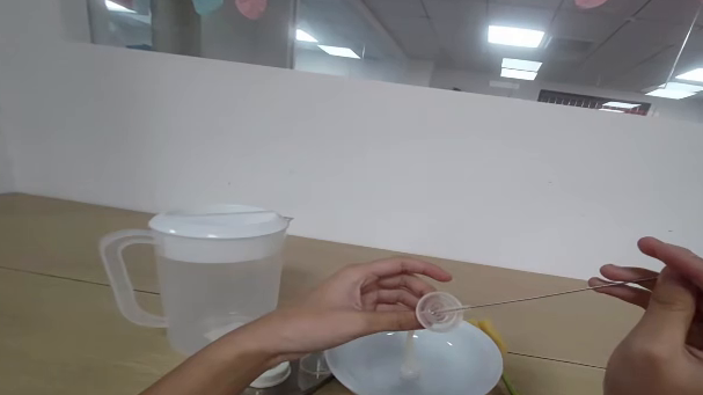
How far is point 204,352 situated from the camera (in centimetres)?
23.5

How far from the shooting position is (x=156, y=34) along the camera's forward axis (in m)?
2.134

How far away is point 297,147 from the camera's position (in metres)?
0.993

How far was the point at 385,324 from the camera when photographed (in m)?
0.233

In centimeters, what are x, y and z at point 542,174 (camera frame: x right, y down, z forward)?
(48.7, -8.1, 87.2)

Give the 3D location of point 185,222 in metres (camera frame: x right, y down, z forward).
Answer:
(-0.168, 0.039, 0.445)

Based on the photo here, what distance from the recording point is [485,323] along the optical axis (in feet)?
1.542

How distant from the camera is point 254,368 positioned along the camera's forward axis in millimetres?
234

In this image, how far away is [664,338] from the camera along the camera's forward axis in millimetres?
122

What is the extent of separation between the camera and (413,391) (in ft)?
1.222

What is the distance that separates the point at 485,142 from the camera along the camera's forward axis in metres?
0.924
